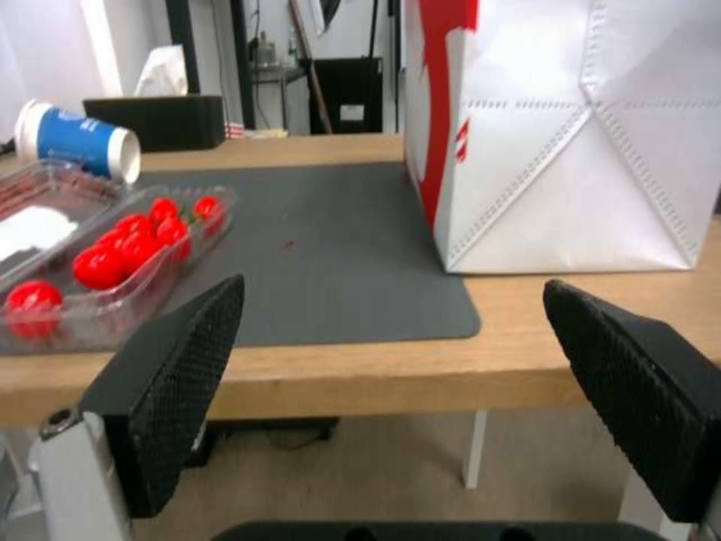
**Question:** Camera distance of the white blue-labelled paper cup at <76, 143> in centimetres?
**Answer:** Around 47.9 cm

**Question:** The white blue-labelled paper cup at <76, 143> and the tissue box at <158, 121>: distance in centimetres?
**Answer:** Around 24.0 cm

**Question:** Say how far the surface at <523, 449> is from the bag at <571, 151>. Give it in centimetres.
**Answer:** Around 116.8 cm

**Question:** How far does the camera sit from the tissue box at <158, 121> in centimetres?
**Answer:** Around 70.1 cm

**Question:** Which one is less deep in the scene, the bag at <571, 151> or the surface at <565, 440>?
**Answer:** The bag at <571, 151>

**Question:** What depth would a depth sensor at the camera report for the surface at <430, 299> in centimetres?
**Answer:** Around 25.5 cm

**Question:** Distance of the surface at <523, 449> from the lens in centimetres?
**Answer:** Around 122.0 cm

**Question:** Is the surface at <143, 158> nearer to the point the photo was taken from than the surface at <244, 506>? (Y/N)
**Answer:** Y

